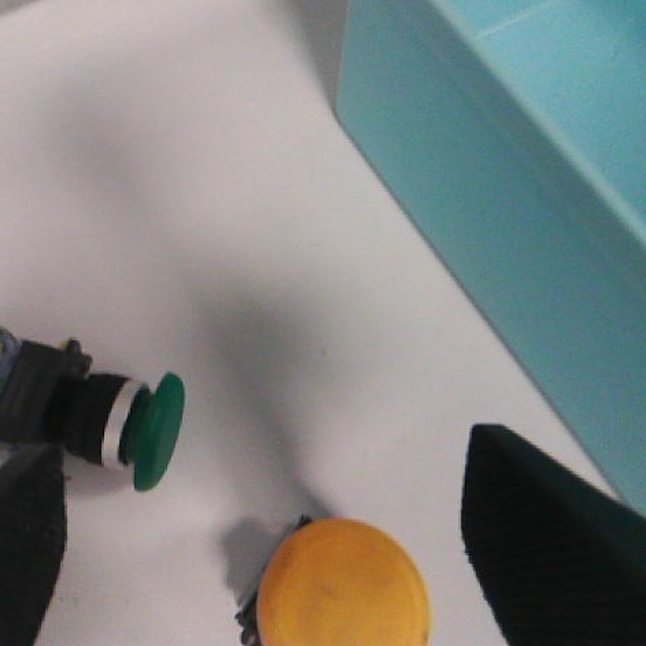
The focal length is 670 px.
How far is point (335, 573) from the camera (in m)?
0.15
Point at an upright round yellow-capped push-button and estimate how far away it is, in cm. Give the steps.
Pixel: (344, 586)
Edges: (258, 581), (424, 581)
Size in pixels = 424 - 258 = 166 px
Real size ≈ 3.8 cm
Distance from the camera = focal length · real size / size in pixels = 670 · 3.8 / 166 = 15.3 cm
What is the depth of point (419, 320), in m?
0.26
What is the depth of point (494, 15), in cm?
30.8
